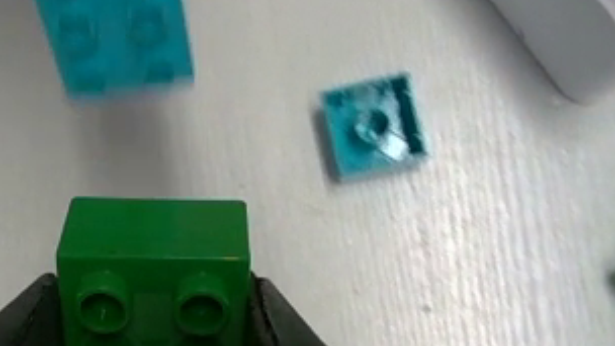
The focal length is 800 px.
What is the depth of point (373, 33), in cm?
30.6
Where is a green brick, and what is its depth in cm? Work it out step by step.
Pixel: (152, 268)
Edge pixels: (63, 308), (245, 308)
Apparent size = 245 - 63 = 182 px
Physical size ≈ 3.1 cm
Depth = focal length · physical size / apparent size = 800 · 3.1 / 182 = 13.6 cm
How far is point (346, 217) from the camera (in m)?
0.300
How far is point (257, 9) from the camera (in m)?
0.315
